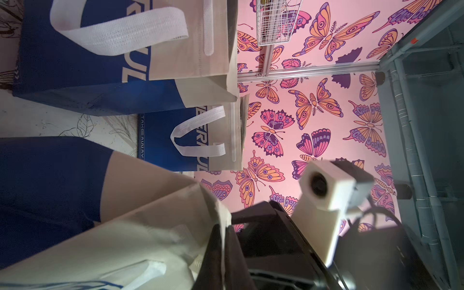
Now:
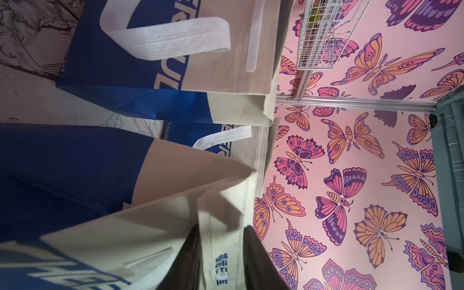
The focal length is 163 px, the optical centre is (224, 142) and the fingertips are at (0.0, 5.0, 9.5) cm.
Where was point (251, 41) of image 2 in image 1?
[206, 27]
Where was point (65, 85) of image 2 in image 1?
[23, 92]
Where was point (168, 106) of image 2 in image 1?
[139, 98]
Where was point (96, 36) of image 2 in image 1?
[48, 36]
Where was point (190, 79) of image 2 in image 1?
[156, 69]
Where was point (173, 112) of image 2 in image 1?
[145, 103]
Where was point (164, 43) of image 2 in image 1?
[124, 37]
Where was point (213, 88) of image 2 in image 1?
[178, 74]
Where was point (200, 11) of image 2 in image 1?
[153, 1]
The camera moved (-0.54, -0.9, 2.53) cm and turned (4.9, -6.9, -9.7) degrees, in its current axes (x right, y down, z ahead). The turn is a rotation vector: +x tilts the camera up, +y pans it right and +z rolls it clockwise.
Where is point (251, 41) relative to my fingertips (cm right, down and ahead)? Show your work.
Same point in image 1: (206, 27)
Lens distortion: small
Without the rotation = (206, 27) rotated by (-4.9, 6.9, 9.7) degrees = (243, 47)
Disparity in x = 243 - 251 = -8 px, too small to triangulate
Depth by eye ≈ 15.3 cm
Right of the camera ≈ 2.6 cm
Down from the camera ≈ -8.9 cm
Offset = (right, down, depth) - fingertips = (2.6, -8.9, 15.3) - (0.0, 5.0, 9.5) = (2.6, -13.9, 5.8) cm
Between the fingers? no
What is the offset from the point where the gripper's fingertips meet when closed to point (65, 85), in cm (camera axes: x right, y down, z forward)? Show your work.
Same point in image 1: (23, 92)
Lens distortion: small
Without the rotation = (23, 92) rotated by (-4.9, 6.9, 9.7) degrees = (79, 85)
Disparity in x = 79 - 65 = 14 px
Pixels from centre = 79 - 224 = -145 px
Depth = (focal length · move right - pixels from centre · move ahead) / disparity = (163 · (-0.54) - (-145) · 2.53) / 14 = (-88.02 - (-366.85)) / 14 = 278.83 / 14 = 19.9 cm
Right of the camera ≈ -19.5 cm
Down from the camera ≈ -6.6 cm
Offset = (right, down, depth) - fingertips = (-19.5, -6.6, 19.9) - (0.0, 5.0, 9.5) = (-19.5, -11.6, 10.4) cm
Between the fingers? no
